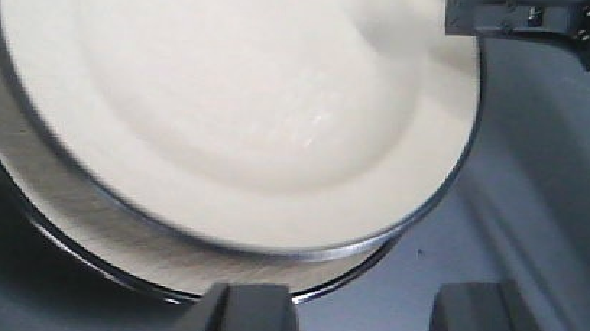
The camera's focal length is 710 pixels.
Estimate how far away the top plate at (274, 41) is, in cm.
32.9
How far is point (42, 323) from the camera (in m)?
0.30
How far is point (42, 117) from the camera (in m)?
0.26
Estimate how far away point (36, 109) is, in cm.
26.5
